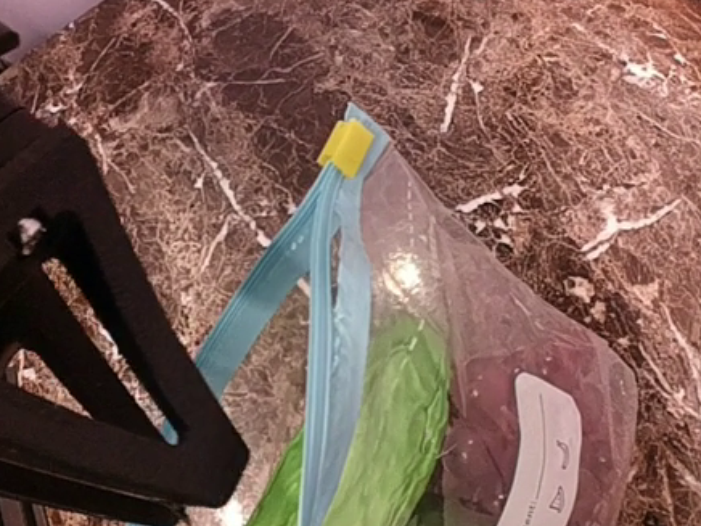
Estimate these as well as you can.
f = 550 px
is the surface at (57, 174) more distant from the lens than the surface at (290, 42)
Write 1 for yes and 0 for no. -> 0
Camera distance of the surface at (645, 438)? (Unit: centimeters) Just the number. -> 22.8
Find the depth of the surface at (373, 71). (Unit: centimeters) Just the number. -> 35.7
